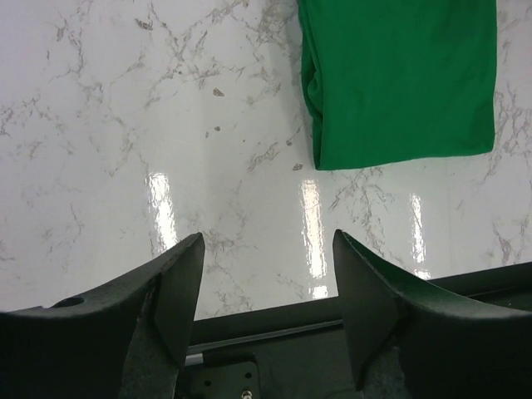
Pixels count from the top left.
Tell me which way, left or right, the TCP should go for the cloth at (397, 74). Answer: right
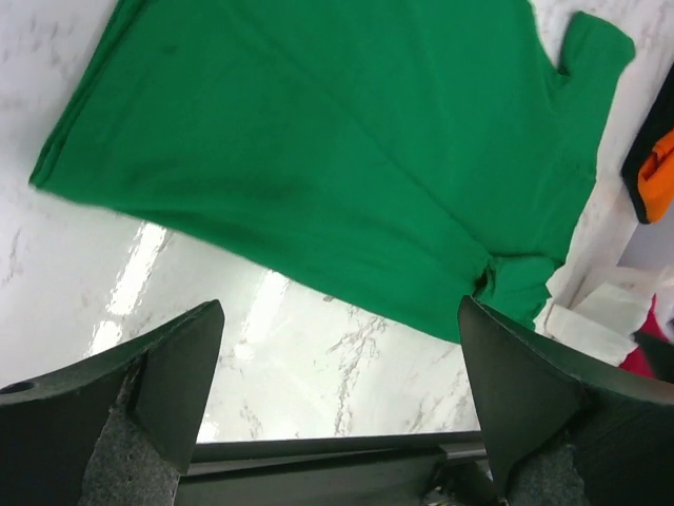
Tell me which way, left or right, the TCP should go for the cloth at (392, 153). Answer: right
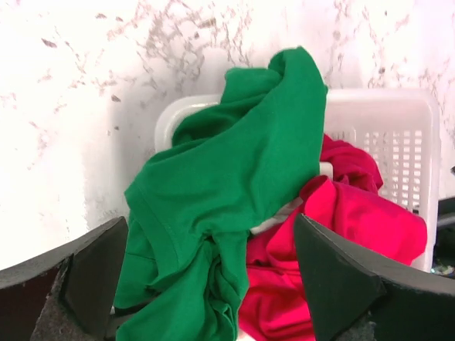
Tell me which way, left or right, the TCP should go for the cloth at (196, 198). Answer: left
